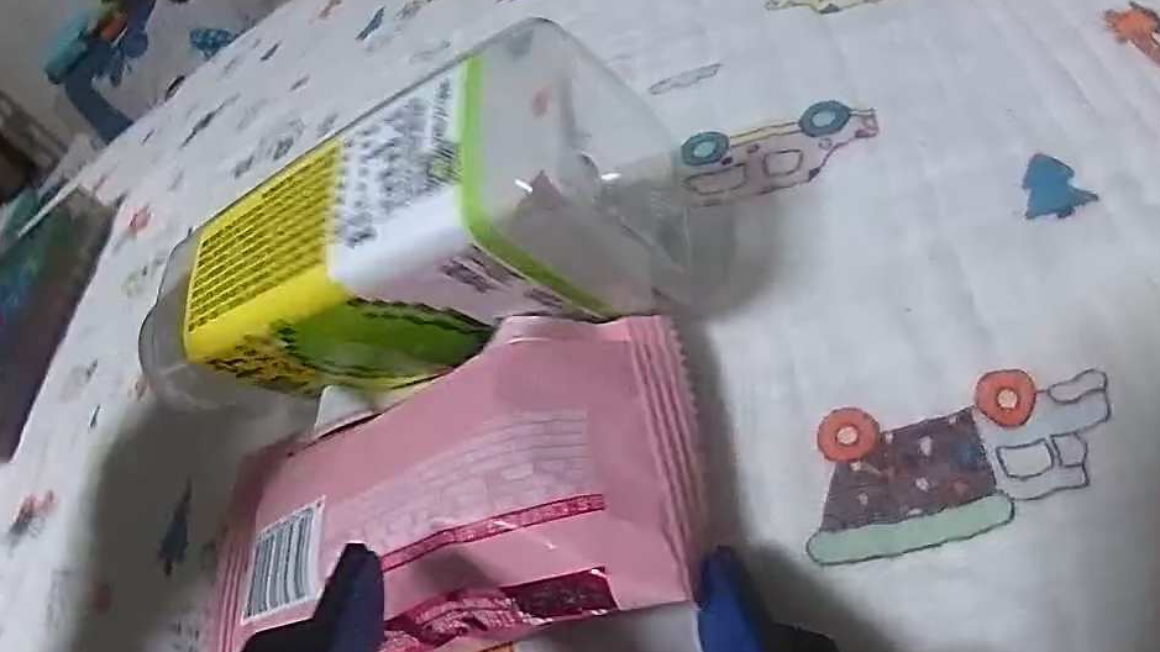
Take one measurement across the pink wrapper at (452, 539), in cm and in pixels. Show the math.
True span ≈ 5.0 cm
Edges: (418, 391), (479, 650)
Span in pixels = √((479 − 418)² + (650 − 391)²) = 266 px
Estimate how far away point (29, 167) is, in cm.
175.7
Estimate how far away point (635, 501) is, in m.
0.12
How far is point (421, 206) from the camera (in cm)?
12.8
